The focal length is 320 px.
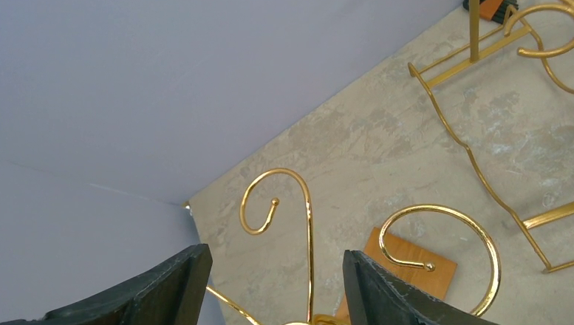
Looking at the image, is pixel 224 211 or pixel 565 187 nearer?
pixel 565 187

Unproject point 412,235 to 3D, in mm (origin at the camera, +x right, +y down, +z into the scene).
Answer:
(187, 108, 470)

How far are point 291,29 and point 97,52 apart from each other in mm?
247

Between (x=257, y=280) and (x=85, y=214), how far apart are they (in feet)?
0.98

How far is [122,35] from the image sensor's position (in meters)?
0.36

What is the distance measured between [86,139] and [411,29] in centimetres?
54.1

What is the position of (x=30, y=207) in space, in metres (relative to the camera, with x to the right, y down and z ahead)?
(-0.344, 0.060, 0.416)

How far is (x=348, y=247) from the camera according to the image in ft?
0.40

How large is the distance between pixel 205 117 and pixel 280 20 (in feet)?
0.64

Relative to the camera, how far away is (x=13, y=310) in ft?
0.14

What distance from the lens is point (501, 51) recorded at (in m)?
0.49

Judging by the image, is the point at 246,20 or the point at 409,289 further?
the point at 246,20

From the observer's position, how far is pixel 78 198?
19.07 inches

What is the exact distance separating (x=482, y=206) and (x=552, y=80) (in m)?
0.20

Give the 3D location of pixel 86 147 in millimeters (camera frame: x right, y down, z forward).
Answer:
(-299, -22, 465)

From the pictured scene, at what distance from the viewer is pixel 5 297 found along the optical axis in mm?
339

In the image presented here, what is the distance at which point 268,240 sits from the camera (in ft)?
1.88

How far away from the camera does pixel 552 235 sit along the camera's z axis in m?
0.40

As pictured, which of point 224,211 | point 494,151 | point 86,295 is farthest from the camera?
point 224,211

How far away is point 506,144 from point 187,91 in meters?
0.46

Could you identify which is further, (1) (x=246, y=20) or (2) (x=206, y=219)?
(2) (x=206, y=219)

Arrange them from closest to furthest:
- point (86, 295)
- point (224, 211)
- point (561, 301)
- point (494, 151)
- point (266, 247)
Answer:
point (86, 295)
point (561, 301)
point (494, 151)
point (266, 247)
point (224, 211)

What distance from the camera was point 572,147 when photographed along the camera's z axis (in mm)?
416
